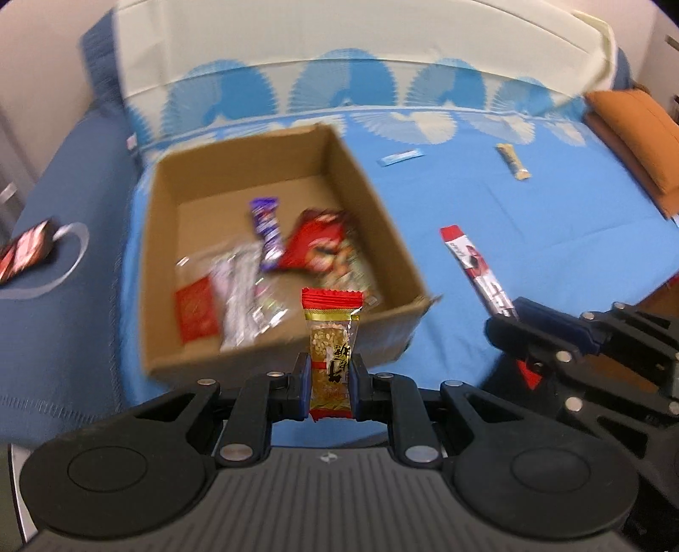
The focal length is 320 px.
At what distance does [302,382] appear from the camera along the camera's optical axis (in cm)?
10.4

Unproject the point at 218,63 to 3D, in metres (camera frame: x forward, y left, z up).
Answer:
(0.516, 0.238, 0.461)

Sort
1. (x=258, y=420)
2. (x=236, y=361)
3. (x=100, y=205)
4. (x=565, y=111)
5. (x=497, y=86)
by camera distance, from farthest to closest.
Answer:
1. (x=565, y=111)
2. (x=497, y=86)
3. (x=100, y=205)
4. (x=236, y=361)
5. (x=258, y=420)

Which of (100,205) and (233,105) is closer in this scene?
(100,205)

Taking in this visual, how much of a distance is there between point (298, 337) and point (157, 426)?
206mm

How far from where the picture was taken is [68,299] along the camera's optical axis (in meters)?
0.279

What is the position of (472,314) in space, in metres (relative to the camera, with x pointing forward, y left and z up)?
(0.420, -0.201, -0.044)

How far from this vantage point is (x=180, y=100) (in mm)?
542

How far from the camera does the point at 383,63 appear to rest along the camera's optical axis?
2.011 ft

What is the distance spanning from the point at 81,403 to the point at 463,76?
1.024 metres

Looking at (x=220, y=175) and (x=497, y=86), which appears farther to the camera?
(x=497, y=86)

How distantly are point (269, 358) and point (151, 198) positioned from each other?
0.266 meters

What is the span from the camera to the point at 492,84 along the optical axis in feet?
2.266

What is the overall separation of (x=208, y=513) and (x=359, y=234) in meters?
0.415

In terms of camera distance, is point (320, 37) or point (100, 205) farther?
point (320, 37)

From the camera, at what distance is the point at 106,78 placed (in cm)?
42.8

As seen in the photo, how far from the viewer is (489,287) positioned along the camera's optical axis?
0.445m

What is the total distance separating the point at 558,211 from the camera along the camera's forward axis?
546mm

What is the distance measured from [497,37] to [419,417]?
0.975 meters

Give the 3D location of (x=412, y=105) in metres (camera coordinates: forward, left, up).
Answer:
(0.711, -0.210, 0.461)

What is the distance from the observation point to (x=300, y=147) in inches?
18.68

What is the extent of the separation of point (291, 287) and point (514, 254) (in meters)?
0.380

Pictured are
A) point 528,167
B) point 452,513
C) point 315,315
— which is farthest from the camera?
point 528,167
